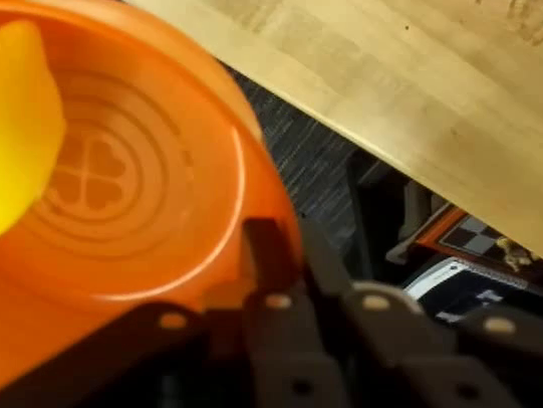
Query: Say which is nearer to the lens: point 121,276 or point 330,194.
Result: point 121,276
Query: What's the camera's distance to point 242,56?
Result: 0.400 meters
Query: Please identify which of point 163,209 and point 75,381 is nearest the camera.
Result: point 75,381
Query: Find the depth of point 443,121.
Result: 0.450 meters
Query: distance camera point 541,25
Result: 0.407 meters
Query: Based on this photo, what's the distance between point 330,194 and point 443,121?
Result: 1.257 meters
